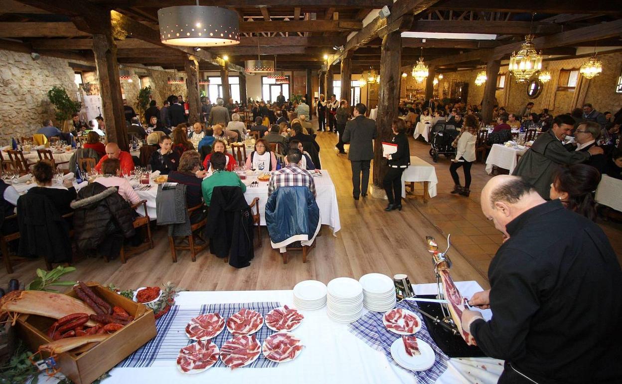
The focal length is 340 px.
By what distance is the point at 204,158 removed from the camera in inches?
232

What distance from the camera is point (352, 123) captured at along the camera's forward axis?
5566mm

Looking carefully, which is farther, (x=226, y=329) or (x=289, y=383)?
(x=226, y=329)

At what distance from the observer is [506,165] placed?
670cm

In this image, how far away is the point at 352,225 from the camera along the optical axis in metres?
4.82

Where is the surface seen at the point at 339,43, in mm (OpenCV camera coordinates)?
(780, -4105, 9469)

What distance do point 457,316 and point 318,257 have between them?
8.65 ft

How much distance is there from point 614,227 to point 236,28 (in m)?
5.61

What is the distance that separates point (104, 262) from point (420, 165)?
457 centimetres

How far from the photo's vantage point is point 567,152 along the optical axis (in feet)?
11.8

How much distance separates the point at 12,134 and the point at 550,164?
11.0m

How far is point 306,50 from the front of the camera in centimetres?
1171

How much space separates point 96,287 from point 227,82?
499 inches

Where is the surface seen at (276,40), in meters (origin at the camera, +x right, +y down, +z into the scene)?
(-1.10, -4.79, 10.82)

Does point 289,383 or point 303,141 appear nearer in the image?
point 289,383

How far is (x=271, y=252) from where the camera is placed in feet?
13.4

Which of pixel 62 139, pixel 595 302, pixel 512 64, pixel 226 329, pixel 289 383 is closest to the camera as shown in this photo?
pixel 595 302

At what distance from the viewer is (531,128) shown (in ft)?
27.6

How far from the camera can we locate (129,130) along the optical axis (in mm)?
7727

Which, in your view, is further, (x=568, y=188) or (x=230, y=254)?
(x=230, y=254)

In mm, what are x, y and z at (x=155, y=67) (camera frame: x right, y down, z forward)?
(-7997, -6385, 17562)

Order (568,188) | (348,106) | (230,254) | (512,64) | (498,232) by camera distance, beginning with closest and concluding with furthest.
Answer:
(568,188) → (230,254) → (498,232) → (512,64) → (348,106)

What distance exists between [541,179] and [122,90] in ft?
48.8
